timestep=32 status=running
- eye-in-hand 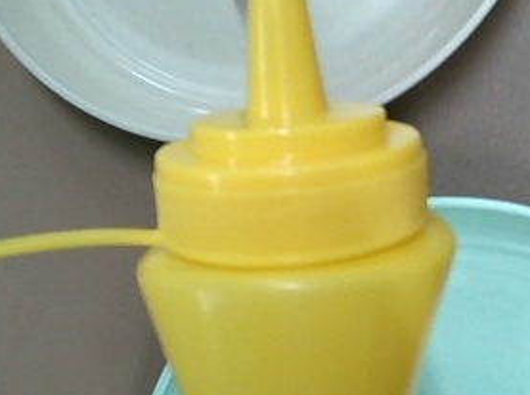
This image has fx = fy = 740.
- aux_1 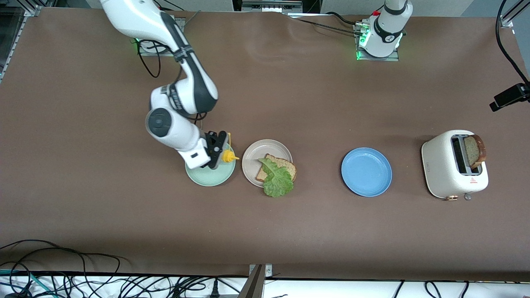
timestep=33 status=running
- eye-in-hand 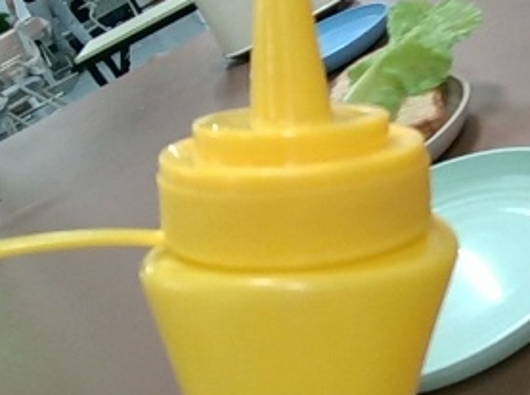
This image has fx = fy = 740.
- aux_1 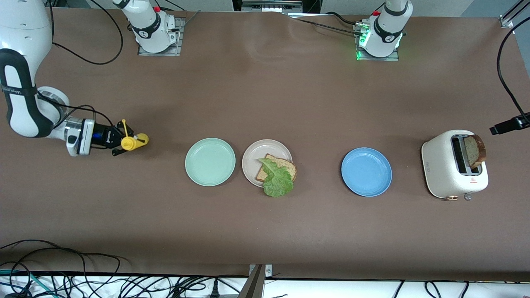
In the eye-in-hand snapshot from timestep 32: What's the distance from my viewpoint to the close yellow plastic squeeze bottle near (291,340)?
8.2 centimeters.
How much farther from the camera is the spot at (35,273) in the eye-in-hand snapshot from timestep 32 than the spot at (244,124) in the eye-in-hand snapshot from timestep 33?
18.9 centimeters.
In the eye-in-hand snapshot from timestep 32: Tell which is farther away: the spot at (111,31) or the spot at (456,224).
The spot at (111,31).
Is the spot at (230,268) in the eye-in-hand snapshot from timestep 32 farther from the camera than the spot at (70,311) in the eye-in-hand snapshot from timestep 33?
No.
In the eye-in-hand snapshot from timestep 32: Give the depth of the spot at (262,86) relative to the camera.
8.6 centimeters.
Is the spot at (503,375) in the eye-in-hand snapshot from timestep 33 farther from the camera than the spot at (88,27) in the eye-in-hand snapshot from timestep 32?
Yes.
